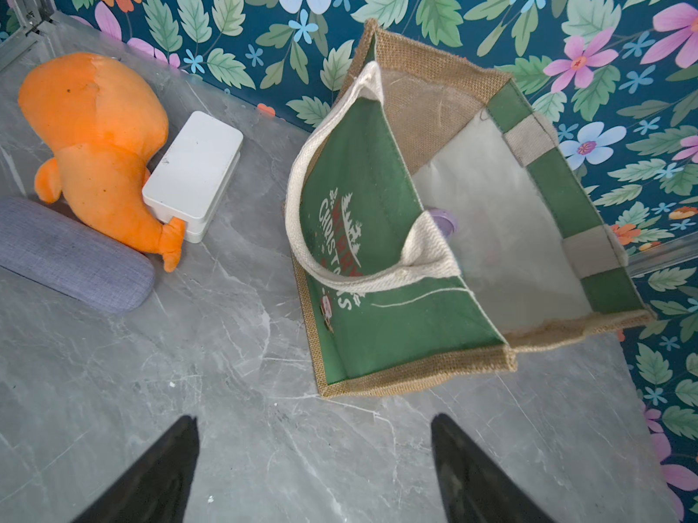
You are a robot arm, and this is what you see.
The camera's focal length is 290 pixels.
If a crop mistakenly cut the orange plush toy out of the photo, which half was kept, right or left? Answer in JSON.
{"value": "right"}
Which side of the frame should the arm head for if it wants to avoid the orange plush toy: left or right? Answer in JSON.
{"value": "right"}
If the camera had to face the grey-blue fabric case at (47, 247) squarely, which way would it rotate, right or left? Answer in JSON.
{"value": "left"}
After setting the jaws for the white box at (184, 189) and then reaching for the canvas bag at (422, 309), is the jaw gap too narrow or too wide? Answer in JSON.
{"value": "too narrow"}
